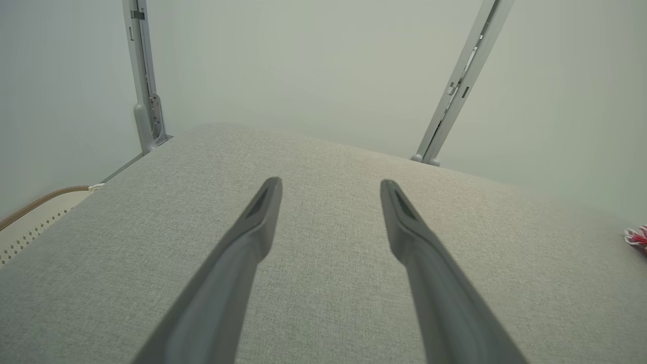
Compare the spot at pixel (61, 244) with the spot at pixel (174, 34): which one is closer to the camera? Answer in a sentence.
The spot at pixel (61, 244) is closest.
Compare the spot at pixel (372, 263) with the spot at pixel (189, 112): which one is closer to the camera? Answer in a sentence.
The spot at pixel (372, 263) is closest.
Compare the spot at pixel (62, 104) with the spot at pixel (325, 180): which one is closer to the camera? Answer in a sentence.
The spot at pixel (325, 180) is closest.
